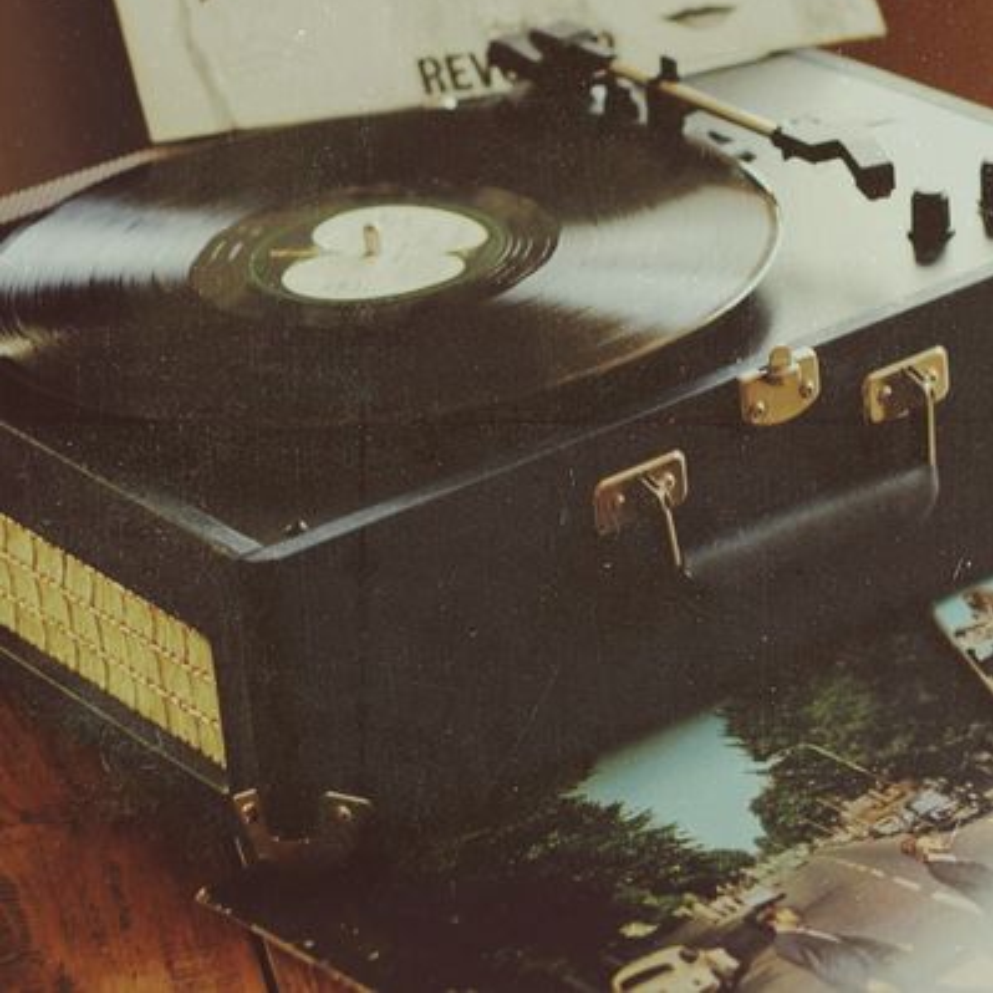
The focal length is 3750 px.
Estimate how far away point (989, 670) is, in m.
1.336
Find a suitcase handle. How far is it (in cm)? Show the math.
Position in the image: (810, 511)
Endpoints: (598, 533), (937, 439)
Size in the image = √((937 − 598)² + (533 − 439)²) = 352 px
Real size ≈ 12.5 cm
Depth = focal length × real size ÷ size in the image = 3750 × 12.5 ÷ 352 = 133.2 cm
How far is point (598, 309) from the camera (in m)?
1.296
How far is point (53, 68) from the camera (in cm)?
167.3
